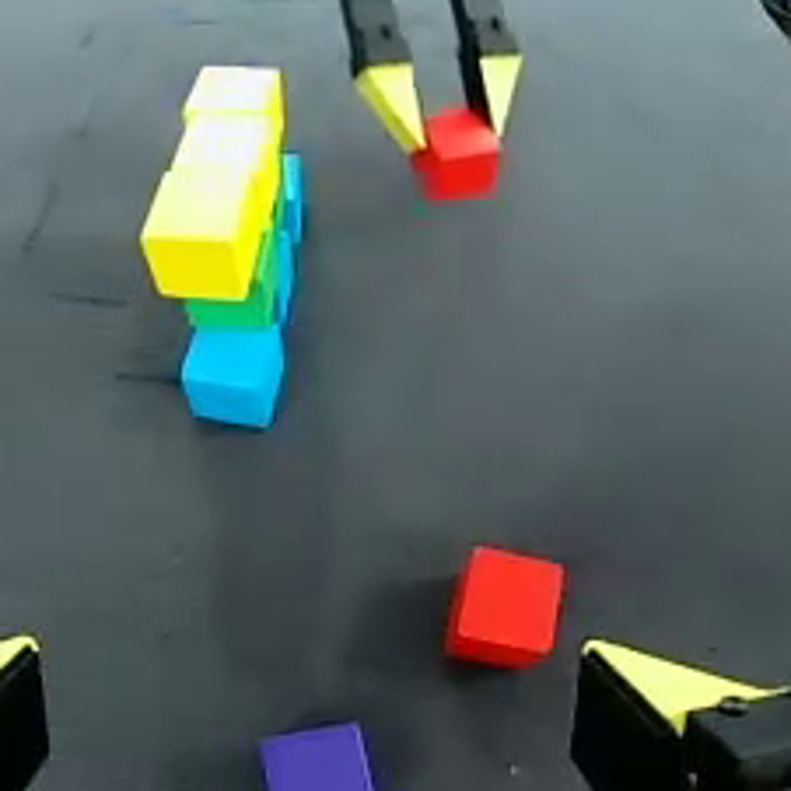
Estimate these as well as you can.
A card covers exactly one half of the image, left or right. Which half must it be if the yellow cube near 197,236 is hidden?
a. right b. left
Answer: b. left
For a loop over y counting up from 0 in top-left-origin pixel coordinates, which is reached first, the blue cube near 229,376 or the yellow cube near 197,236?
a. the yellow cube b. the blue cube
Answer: a. the yellow cube
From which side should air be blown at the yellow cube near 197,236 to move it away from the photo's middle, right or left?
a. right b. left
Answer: a. right
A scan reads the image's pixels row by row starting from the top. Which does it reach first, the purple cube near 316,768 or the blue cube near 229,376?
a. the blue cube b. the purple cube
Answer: a. the blue cube
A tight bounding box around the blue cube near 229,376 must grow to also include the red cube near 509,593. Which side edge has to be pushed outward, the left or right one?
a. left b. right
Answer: b. right
